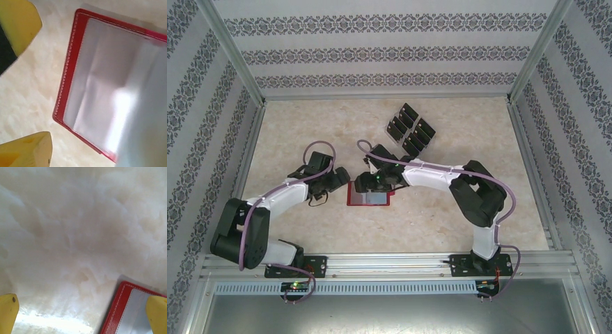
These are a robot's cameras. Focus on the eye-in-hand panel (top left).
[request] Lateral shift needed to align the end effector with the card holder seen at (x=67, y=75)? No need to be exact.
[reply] left by 3 centimetres
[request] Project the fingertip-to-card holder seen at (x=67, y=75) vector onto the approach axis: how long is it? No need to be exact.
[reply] 8 centimetres
